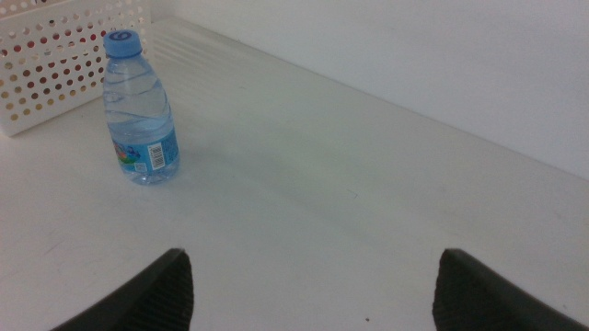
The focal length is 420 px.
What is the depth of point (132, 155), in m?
0.434
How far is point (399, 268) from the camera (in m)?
0.402
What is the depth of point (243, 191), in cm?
47.2
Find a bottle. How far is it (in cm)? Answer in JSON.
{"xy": [141, 110], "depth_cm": 40.6}
